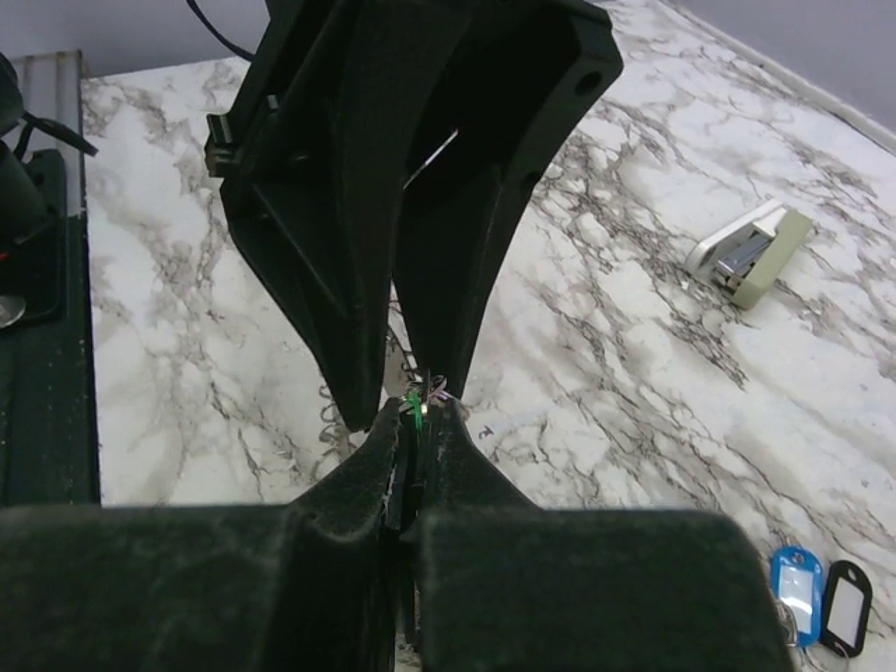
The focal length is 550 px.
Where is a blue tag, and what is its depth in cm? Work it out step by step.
Location: (798, 574)
Opposite edges: (797, 546), (797, 644)
Size in the image = 644 - 546 = 98 px
Physical size ~ 4.7 cm
Distance = focal length * physical size / size in the image = 550 * 4.7 / 98 = 26.4 cm
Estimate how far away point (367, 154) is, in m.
0.12
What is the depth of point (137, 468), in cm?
30.1
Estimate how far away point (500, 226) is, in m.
0.17
